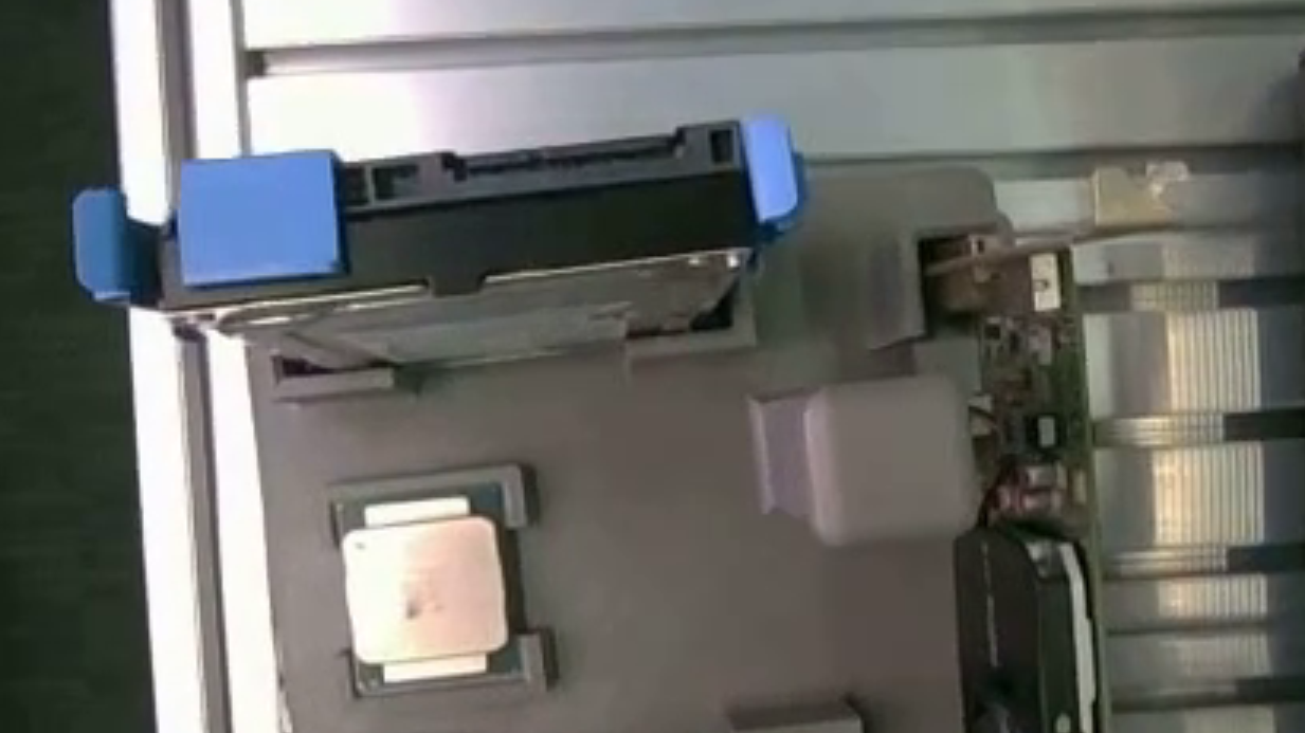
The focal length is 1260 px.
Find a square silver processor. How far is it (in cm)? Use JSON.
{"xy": [430, 588], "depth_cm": 34.3}
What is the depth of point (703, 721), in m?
0.358
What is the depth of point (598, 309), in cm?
25.8
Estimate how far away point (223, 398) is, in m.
0.363
